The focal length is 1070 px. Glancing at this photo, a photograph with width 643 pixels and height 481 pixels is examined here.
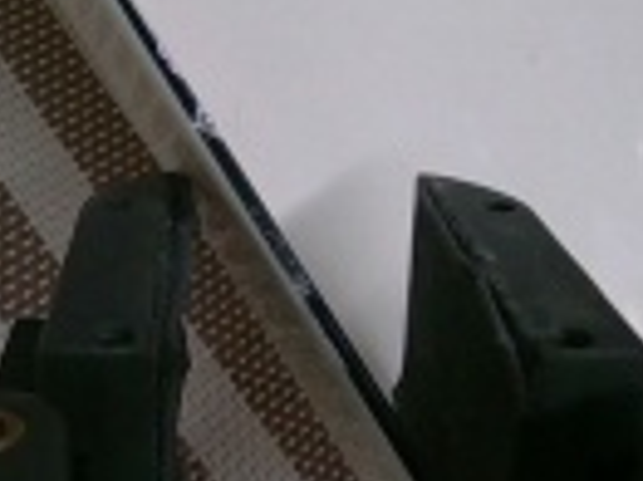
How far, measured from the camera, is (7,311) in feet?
0.447

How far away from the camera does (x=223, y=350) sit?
0.152m

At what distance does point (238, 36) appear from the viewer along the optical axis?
0.125 metres

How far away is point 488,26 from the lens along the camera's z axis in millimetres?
156

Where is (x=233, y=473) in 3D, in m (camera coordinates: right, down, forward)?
(-0.013, 0.032, 0.146)

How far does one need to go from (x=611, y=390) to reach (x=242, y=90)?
6.4 cm

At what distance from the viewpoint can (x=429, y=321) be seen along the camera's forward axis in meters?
0.093

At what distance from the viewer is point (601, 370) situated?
0.072 meters

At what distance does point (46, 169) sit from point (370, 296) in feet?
0.172

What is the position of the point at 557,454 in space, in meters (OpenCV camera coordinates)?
(0.015, 0.014, 0.074)

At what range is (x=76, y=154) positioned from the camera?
0.150 m

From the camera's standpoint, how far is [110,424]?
7.1cm

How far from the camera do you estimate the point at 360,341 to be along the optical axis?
0.118 m

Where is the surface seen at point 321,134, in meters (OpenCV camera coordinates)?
(0.000, -0.013, 0.128)
